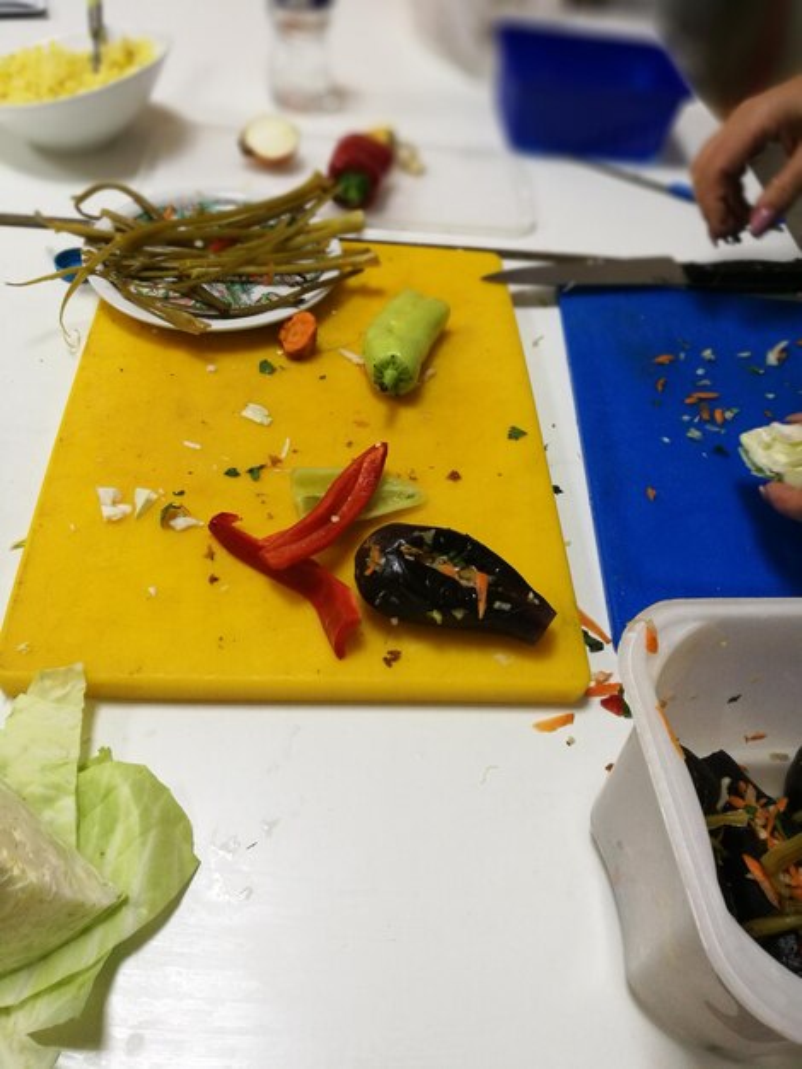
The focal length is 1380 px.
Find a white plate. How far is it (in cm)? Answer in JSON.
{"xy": [239, 287], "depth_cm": 107.7}
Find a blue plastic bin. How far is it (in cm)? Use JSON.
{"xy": [586, 93], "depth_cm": 128.2}
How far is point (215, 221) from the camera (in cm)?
110.1
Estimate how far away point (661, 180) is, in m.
1.355
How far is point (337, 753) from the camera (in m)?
0.865
